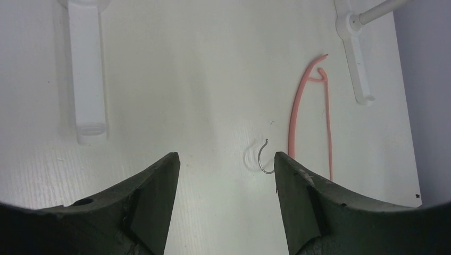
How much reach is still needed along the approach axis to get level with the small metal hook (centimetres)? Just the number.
10.7
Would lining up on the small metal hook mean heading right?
Yes
